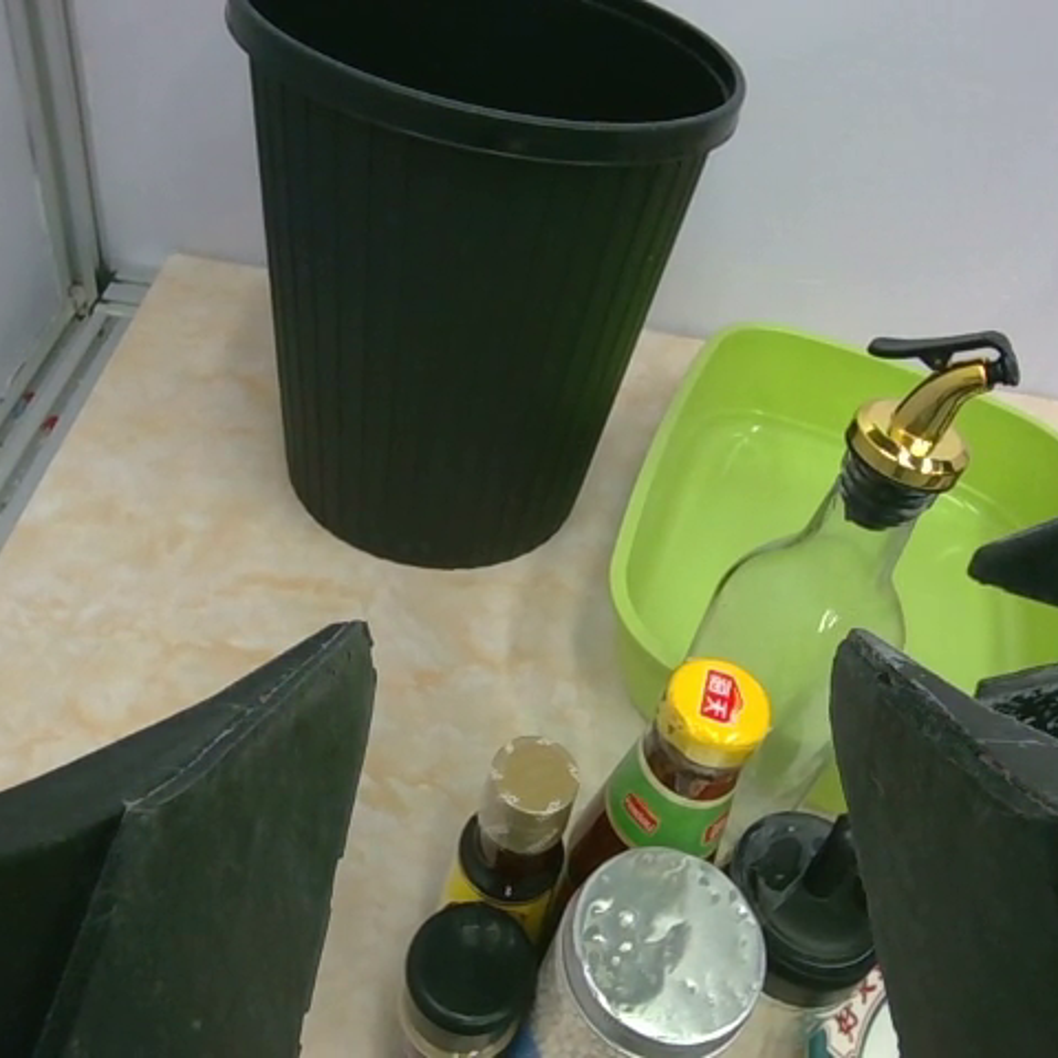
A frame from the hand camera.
Operator: If this photo were flipped top-to-bottom, on which side would the gold cap at pixel column 717, row 706 appear, left or right?
Robot: Right
Operator: For someone standing across from the camera and looking straight back at it, is the black-lidded jar at pixel column 470, row 968 to the right or left of the gold cap at pixel column 717, row 706?
Robot: Right
Operator: Would a coin placed midway between the metal-lidded jar at pixel column 651, row 975 and the black-lidded jar at pixel column 470, row 968 be on the left of the black-lidded jar at pixel column 470, row 968 in the photo?
Robot: No
Operator: If a banner gradually covered the image from the top down, which of the gold cap at pixel column 717, row 706 or the metal-lidded jar at pixel column 651, row 975 would be hidden first?
Robot: The gold cap
